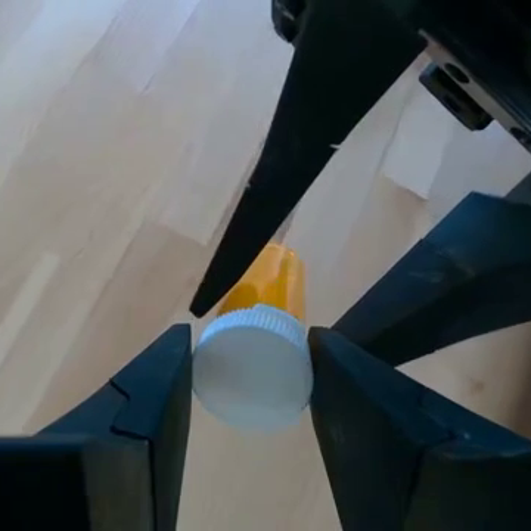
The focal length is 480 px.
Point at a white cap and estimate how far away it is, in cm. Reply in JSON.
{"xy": [252, 370], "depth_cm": 10.3}
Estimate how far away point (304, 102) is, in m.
0.11
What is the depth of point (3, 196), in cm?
32.8
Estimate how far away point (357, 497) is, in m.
0.08
